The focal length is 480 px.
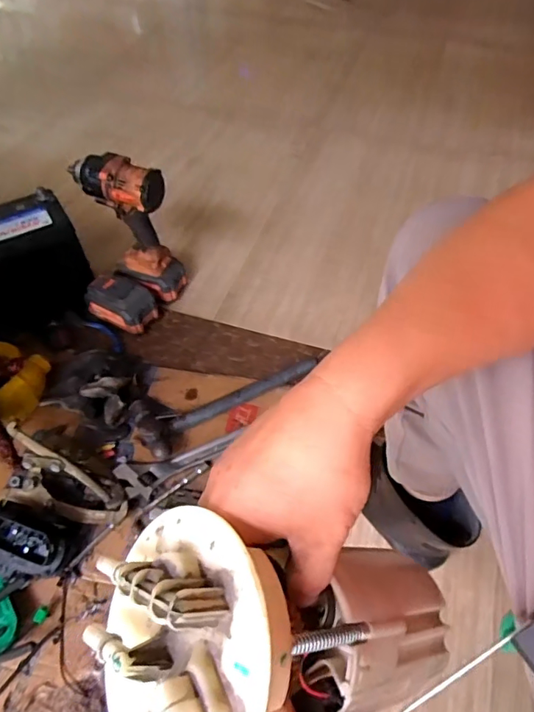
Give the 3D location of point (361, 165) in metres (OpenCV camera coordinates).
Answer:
(0.269, -0.542, 1.381)

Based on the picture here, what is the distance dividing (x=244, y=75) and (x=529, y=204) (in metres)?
1.645

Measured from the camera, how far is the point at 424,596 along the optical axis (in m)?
0.323

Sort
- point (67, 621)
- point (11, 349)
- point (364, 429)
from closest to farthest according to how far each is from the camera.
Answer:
point (364, 429) < point (67, 621) < point (11, 349)

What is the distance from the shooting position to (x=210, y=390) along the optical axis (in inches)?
34.15

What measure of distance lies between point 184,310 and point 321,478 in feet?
2.675

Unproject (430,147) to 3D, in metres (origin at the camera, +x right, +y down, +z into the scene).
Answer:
(0.468, -0.597, 1.387)

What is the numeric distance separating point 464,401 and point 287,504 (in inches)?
7.21

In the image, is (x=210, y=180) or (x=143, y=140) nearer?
(x=210, y=180)

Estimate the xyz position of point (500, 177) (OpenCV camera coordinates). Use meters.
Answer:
(0.650, -0.497, 1.350)

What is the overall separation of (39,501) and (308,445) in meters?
0.637

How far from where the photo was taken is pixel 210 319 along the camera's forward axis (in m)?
0.998

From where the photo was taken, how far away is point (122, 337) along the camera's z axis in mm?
963

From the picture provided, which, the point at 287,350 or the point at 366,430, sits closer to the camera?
the point at 366,430

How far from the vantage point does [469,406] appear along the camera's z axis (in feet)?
1.135

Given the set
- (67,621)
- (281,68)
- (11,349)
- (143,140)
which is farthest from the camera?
(281,68)

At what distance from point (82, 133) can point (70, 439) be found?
117.6 centimetres

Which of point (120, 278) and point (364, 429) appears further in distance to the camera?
point (120, 278)

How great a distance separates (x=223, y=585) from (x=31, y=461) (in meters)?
0.606

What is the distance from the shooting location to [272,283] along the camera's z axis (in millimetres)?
1047

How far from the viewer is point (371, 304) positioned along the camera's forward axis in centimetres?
100.7

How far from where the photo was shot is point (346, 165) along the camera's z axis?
137.7cm

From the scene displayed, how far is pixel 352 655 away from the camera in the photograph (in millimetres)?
248
